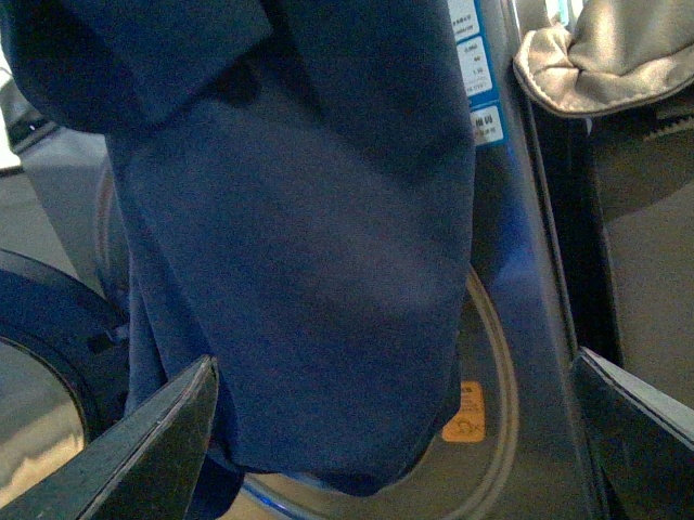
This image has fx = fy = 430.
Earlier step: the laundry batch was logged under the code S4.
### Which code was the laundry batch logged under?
The laundry batch was logged under the code S4.

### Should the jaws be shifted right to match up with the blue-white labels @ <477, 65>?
Yes.

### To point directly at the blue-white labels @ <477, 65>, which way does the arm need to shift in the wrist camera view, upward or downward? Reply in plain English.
In the picture, up.

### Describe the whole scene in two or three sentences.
A large piece of dark blue cloth hangs in front of a grey appliance that looks like a front-loading washing machine, with a round door open on the left. Blue and white labels and a small orange sticker are on the appliance, and a beige cloth lies at the upper right. Dark ridged gripper fingers reach in from the lower left and lower right.

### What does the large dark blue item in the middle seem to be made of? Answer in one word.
Fabric

